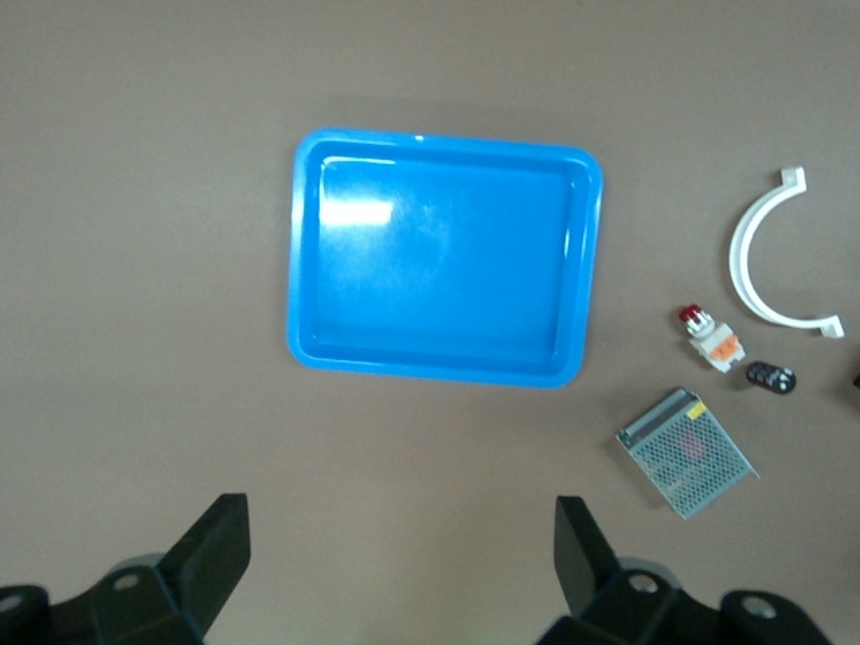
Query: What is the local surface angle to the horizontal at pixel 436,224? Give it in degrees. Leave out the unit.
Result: 0
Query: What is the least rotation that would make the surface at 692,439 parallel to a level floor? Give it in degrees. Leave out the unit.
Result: 6
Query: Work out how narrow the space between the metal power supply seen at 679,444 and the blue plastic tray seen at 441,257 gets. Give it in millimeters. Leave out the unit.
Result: 96
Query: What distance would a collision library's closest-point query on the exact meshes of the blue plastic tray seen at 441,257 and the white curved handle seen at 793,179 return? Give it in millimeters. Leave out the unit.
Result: 158
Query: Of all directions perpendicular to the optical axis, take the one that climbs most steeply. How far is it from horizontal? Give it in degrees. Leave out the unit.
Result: 7
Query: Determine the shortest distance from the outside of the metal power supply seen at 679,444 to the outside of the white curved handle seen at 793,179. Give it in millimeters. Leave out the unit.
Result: 111
